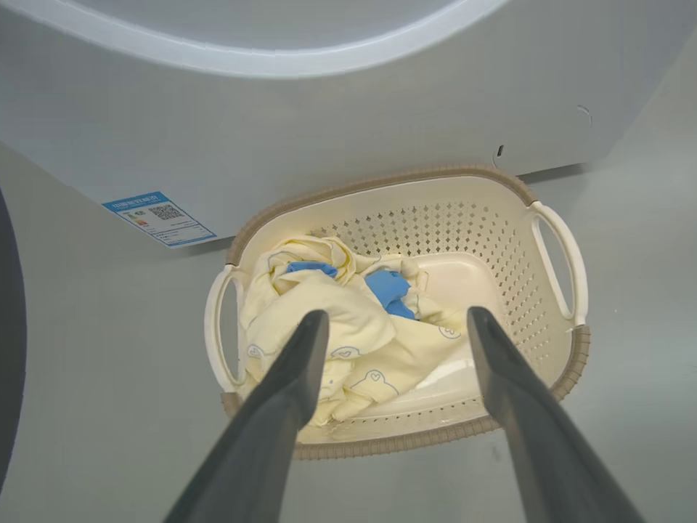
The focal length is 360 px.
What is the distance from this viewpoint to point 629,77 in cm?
31.2

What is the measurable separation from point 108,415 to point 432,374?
401 mm

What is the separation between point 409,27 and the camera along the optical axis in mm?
273

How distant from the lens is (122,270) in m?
0.542

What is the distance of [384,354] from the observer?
351mm

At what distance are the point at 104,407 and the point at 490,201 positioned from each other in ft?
1.702

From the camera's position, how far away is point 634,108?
34.8 cm

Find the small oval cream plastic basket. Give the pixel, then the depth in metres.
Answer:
(394,183), 0.341 metres

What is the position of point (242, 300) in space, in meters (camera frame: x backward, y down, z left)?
(-0.316, 0.035, 0.091)

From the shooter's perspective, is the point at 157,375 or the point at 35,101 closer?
the point at 35,101

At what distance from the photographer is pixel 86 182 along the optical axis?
1.206ft

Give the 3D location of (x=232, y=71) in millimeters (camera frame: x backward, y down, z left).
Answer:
(-282, -142, 86)

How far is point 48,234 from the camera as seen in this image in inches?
23.70

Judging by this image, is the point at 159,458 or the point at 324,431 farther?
the point at 159,458

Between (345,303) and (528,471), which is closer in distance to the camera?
(528,471)

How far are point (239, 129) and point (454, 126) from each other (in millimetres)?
202

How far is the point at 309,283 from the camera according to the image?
0.279 metres

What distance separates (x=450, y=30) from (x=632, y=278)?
0.353 meters
